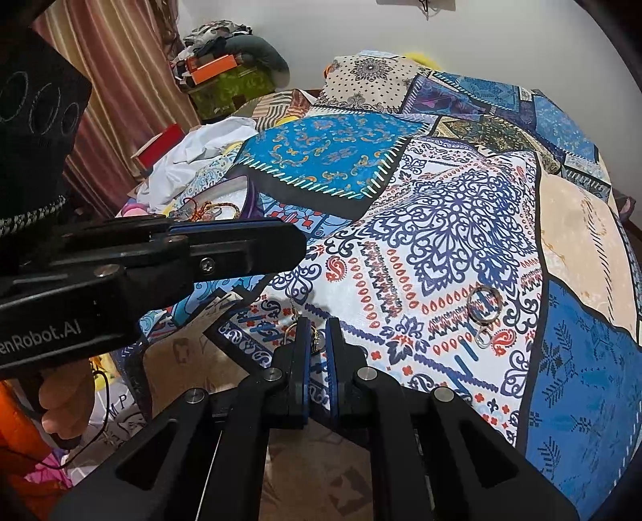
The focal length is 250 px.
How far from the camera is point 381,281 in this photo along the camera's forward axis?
139 millimetres

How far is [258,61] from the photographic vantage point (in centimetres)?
119.0

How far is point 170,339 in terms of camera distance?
0.466ft

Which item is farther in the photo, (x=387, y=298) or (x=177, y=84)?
(x=177, y=84)

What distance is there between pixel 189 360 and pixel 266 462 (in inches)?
3.13

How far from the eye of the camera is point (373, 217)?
6.61 inches

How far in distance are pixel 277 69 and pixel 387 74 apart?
1307 mm

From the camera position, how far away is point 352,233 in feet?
0.531

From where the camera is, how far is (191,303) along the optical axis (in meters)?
0.195

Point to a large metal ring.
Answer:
(484, 303)

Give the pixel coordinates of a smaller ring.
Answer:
(483,339)

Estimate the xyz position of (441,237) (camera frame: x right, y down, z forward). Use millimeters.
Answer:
(80, -17, 139)

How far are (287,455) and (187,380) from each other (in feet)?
0.263

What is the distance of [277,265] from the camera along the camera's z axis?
90mm

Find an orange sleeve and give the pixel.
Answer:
(23, 473)

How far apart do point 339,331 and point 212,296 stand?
0.131 m

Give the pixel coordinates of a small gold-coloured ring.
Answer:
(315,338)

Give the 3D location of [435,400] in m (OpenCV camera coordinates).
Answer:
(0.038, 0.042, 0.062)

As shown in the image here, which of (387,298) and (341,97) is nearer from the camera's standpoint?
(387,298)

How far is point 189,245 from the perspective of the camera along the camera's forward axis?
7.2 cm

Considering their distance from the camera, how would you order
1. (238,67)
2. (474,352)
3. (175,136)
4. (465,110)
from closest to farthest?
1. (474,352)
2. (465,110)
3. (175,136)
4. (238,67)
